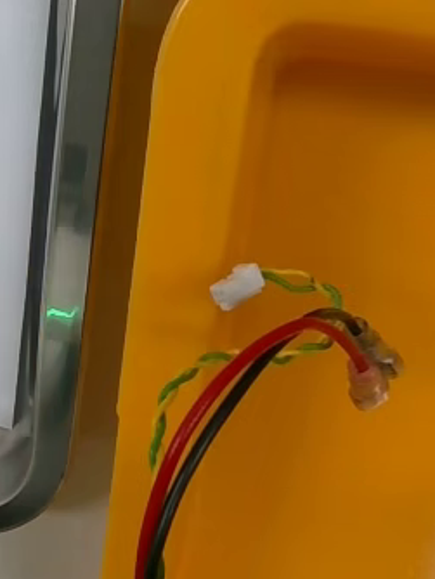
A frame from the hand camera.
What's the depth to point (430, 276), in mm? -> The camera is 191mm from point (430, 276).
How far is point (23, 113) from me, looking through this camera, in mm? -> Around 186mm.
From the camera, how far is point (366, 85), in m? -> About 0.178m from the camera.
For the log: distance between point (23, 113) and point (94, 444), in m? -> approx 0.106m
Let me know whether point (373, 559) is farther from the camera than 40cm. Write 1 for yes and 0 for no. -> 0
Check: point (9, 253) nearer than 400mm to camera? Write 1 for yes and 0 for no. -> 1
